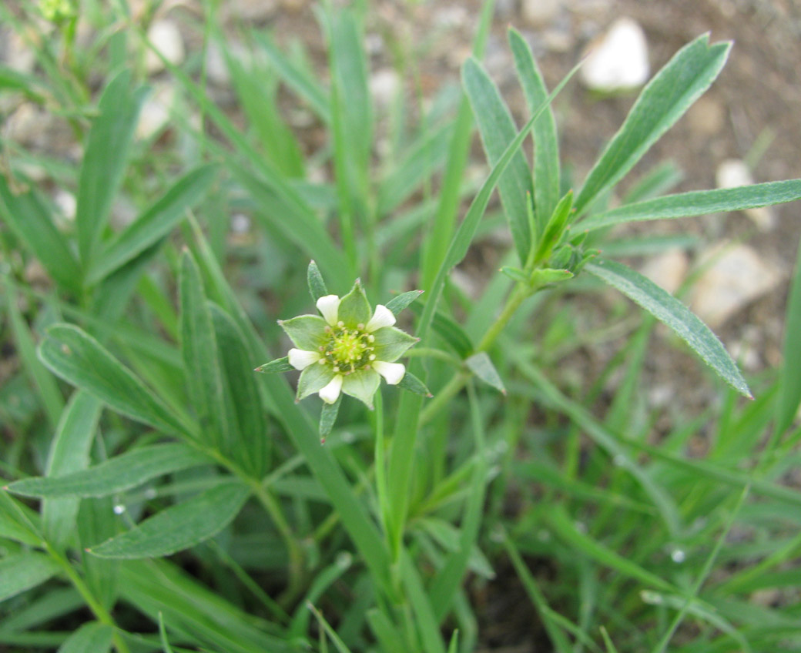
**depth of the yellow flower center located at column 347, row 349**
Looks like 7 centimeters.

